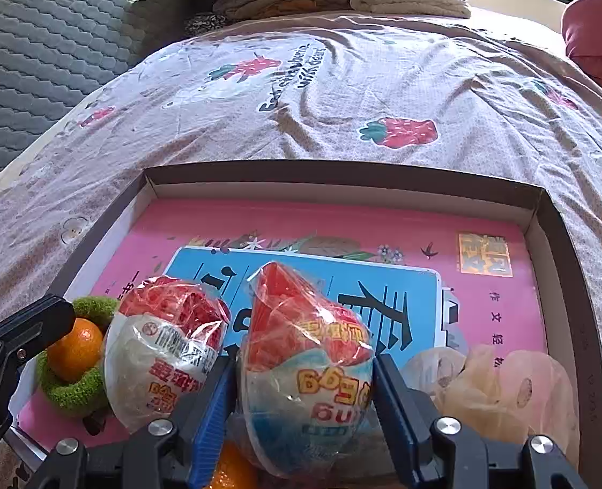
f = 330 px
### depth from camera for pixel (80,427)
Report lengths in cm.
13.0 cm.

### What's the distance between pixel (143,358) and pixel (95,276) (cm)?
~13.7 cm

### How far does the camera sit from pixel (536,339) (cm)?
About 12.8 cm.

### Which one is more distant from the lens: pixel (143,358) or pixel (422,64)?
Pixel (422,64) is farther.

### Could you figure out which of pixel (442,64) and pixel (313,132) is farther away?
I'd go with pixel (442,64).

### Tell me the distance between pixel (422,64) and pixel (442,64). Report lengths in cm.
Roughly 2.9 cm.

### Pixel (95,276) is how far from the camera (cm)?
The camera is 20.5 cm from pixel (95,276).

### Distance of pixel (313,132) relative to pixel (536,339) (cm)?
I get 24.4 cm.

